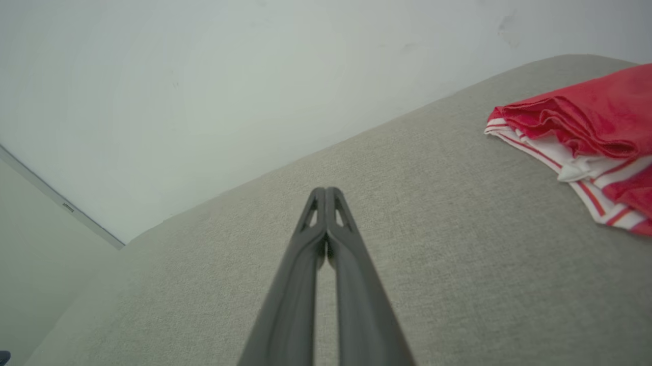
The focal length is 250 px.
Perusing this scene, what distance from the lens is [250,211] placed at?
406 mm

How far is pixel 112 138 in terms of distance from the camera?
74.6cm

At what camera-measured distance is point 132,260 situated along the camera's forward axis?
0.51m

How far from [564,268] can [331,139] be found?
568mm

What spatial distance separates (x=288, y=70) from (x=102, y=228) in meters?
1.04

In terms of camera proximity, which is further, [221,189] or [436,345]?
[221,189]

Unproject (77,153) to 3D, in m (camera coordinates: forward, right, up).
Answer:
(0.792, -0.818, 0.092)

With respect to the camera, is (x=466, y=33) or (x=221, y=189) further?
(x=221, y=189)

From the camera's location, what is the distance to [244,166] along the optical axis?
75.1 centimetres

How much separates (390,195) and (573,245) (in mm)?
150

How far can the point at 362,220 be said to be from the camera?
26.3 cm

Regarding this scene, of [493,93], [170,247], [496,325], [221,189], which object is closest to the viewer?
[496,325]

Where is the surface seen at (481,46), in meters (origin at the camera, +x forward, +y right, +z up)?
(0.528, 0.343, 0.295)

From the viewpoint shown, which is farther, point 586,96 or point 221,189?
point 221,189

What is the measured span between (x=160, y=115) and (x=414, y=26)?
27.06 inches

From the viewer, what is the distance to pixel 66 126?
741mm

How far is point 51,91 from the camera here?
0.68 m

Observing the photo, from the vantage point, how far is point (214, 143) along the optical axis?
71.7 cm

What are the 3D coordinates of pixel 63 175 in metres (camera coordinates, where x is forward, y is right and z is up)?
(0.857, -0.938, 0.021)

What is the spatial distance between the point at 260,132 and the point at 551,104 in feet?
2.01

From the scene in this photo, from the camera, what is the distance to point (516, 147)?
244 millimetres

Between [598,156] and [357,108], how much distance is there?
502 mm

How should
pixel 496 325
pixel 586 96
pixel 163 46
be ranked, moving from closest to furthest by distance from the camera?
pixel 496 325 → pixel 586 96 → pixel 163 46
